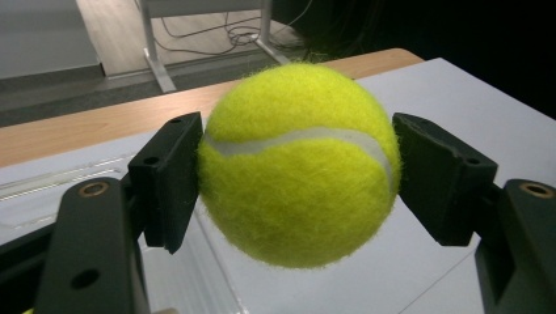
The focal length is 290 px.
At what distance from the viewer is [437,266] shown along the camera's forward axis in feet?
0.87

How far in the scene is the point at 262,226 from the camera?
8.5cm

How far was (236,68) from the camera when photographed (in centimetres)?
184.2

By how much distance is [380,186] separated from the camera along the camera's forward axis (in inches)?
3.35

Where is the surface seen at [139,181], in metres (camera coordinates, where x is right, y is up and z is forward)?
(-0.037, -0.006, 0.076)

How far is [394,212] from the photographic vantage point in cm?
30.3

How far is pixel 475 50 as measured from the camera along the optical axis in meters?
1.11

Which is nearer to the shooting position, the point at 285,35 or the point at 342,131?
the point at 342,131

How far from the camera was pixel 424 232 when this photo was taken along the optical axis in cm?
29.1

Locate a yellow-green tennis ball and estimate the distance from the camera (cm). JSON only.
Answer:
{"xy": [298, 162], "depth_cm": 7.8}

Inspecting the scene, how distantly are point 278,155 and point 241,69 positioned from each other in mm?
1864

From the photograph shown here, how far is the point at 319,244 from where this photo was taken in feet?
0.28

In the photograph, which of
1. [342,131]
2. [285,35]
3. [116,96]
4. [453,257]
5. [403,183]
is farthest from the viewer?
[285,35]

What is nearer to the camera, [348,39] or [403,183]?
[403,183]

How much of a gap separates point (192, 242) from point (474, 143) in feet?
1.35

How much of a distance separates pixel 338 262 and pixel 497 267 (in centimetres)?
19.6

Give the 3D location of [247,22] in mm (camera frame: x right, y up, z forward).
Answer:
(-258, 1134, 2391)

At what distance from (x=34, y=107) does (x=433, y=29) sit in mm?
1885
